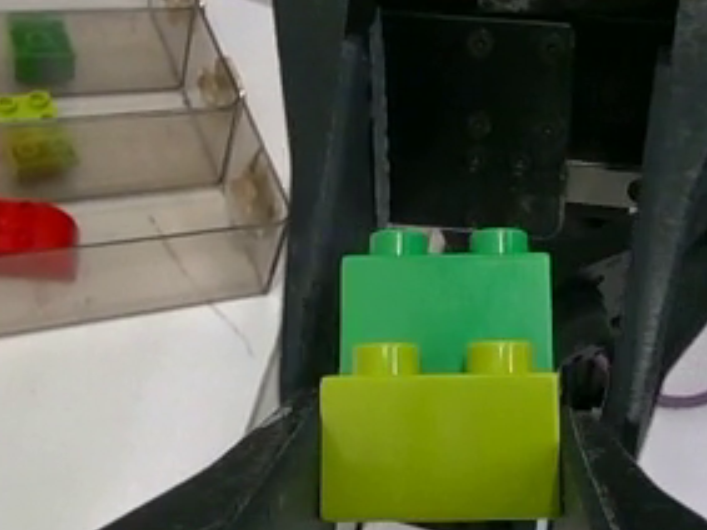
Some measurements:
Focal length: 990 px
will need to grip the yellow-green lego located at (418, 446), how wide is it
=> About 1.9 centimeters
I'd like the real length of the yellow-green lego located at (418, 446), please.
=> About 3.1 centimeters
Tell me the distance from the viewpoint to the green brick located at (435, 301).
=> About 14.5 centimeters
